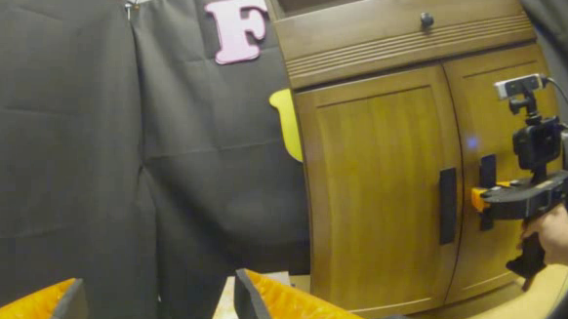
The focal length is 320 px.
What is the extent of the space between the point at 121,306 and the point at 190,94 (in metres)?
0.925

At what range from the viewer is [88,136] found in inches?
33.22

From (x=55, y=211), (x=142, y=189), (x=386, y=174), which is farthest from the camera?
(x=142, y=189)

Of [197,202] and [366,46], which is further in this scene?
[197,202]

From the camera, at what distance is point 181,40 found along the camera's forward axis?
1.136m

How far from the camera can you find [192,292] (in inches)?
44.63

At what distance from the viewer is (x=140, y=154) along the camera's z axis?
1087 millimetres

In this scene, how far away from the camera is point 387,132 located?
517mm

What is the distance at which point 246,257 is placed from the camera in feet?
3.687

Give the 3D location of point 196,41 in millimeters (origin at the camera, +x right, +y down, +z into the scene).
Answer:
(-325, -539, 1138)

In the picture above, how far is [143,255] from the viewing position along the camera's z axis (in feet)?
3.282

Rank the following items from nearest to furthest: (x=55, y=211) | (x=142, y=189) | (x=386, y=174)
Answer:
(x=386, y=174), (x=55, y=211), (x=142, y=189)

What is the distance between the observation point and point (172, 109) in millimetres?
1114

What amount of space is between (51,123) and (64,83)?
178 millimetres

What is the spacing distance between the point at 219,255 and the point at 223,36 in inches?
37.99

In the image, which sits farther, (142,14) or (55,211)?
(142,14)

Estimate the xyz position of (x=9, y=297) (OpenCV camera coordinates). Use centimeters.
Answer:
(-61.6, 43.8, 48.7)

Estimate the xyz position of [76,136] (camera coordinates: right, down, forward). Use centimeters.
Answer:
(-62.6, -7.3, 79.7)

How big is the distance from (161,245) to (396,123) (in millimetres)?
987

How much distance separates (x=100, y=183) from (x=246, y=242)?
575mm

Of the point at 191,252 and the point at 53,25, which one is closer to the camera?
the point at 53,25

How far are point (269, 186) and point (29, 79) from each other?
88.8 centimetres

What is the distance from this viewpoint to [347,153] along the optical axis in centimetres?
53.0
